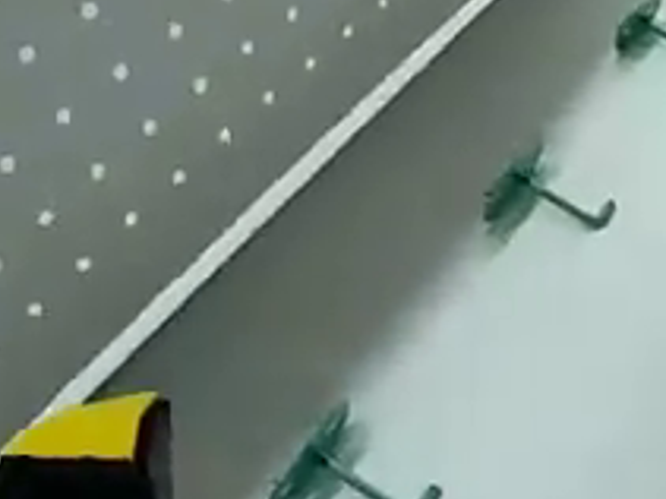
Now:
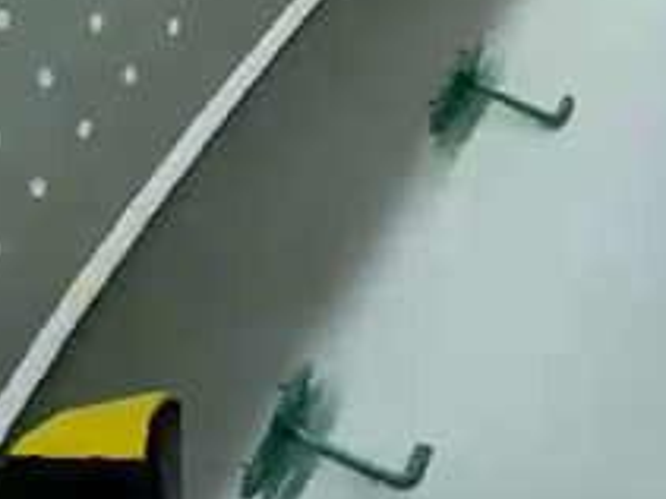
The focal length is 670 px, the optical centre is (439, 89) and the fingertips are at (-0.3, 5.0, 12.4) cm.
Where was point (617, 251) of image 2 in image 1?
[636, 343]
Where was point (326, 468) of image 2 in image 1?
[346, 495]
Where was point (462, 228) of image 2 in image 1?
[501, 311]
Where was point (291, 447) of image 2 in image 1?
[320, 472]
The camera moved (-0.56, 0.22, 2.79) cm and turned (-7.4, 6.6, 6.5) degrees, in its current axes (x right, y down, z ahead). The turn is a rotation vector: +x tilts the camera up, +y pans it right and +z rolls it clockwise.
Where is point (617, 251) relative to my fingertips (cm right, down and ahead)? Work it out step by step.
In image 1: (636, 343)
Lens distortion: too large to triangulate
Estimated depth ~ 19.8 cm
Right of the camera ~ 5.5 cm
Down from the camera ~ 5.0 cm
From the fingertips = (right, down, depth) - fingertips = (5.5, 5.0, 19.8) - (-0.3, 5.0, 12.4) = (5.8, 0.0, 7.4) cm
Is that point where the fingertips would close? no
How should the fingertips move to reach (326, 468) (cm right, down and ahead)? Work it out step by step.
In image 1: (346, 495)
Lens distortion: too large to triangulate
Estimated depth ~ 16.6 cm
Right of the camera ~ -3.2 cm
Down from the camera ~ 10.7 cm
From the fingertips = (right, down, depth) - fingertips = (-3.2, 10.7, 16.6) - (-0.3, 5.0, 12.4) = (-2.9, 5.7, 4.2) cm
Is that point where the fingertips would close? no
